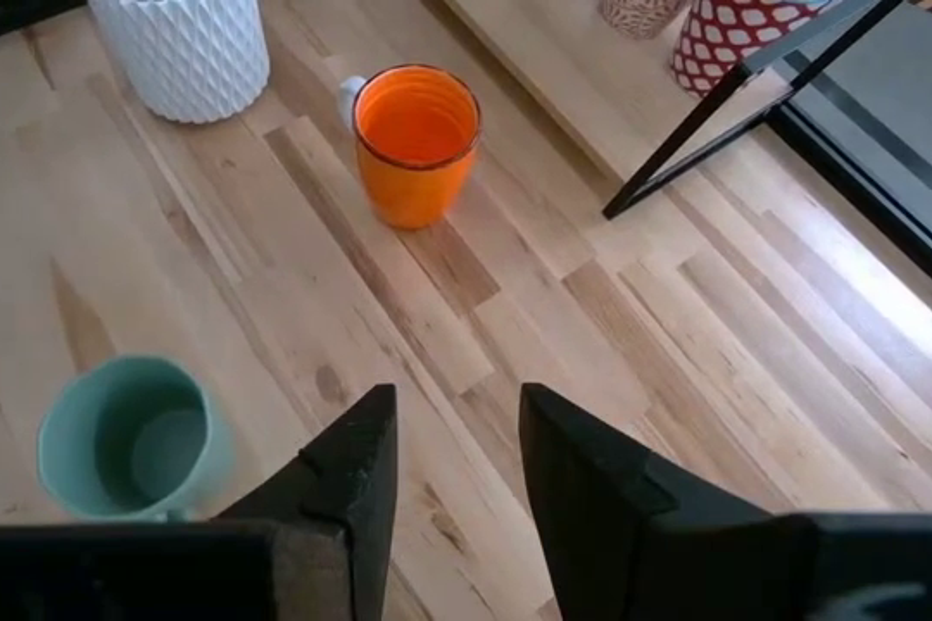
- The green mug at [125, 439], left of the hand or right of it? Answer in a sentence.
- I'm going with left.
- Distance from the jaw tips to the green mug at [125, 439] along the approach axis? Tell me briefly.
- About 0.215 m along the axis.
- How far off is the orange mug at [416, 142] from the hand's fingertips? Answer in a sentence.
- That's about 0.350 m.
- What lateral correction lines the TCP up with the white patterned pen holder at [182, 50]? Tell me briefly.
- 0.182 m to the left.
- How deep is the white patterned pen holder at [182, 50] relative to the fingertips, in the gripper's pointing direction? Tell me briefly.
- Roughly 0.355 m.
